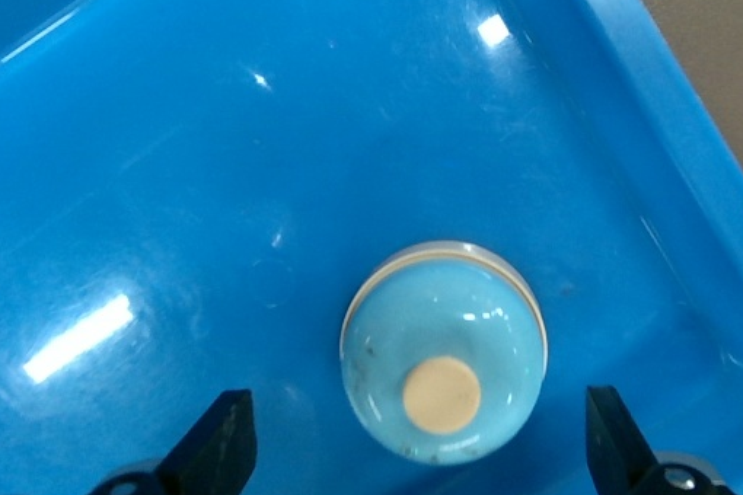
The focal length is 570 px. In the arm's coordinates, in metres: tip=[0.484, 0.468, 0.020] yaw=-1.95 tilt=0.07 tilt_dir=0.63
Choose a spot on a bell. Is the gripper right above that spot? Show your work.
Bell: at (443, 353)
Going straight down, the gripper lands at: (419, 398)
Gap right in the image ≈ 0.009 m
Gap up in the image ≈ 0.019 m
Image right, in the arm's axes = (cos(yaw), sin(yaw)) = (cos(-1.95), sin(-1.95)) = (-0.370, -0.929)
Image up, in the arm's axes = (-sin(yaw), cos(yaw)) = (0.929, -0.370)
Move = gap right · image right + gap up · image up = 0.009 · (-0.370, -0.929) + 0.019 · (0.929, -0.370) = (0.014, -0.015) m
New position = tip + move = (0.484, 0.468) + (0.014, -0.015) = (0.498, 0.453) m
Length of the move = √(0.014² + (-0.015)²) = 0.021 m
Lined up (within 0.02 m)? 0.021 ≥ 0.02, so no
